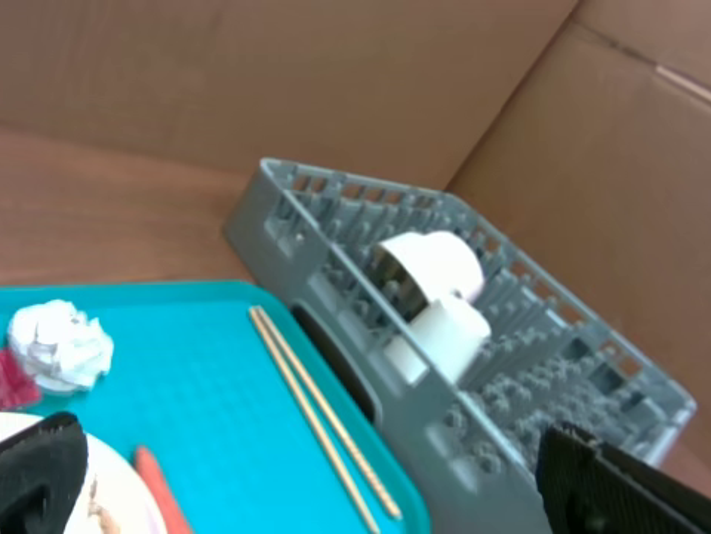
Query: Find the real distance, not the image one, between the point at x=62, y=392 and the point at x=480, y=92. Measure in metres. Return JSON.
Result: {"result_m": 0.893}
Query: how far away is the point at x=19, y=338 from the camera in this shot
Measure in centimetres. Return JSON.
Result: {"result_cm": 29.8}
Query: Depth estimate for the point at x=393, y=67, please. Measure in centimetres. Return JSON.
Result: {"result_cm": 79.3}
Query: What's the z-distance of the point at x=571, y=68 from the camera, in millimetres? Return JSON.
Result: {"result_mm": 960}
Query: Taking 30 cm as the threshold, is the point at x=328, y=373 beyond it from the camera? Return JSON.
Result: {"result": true}
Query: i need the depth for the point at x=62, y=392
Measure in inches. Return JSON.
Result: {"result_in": 12.4}
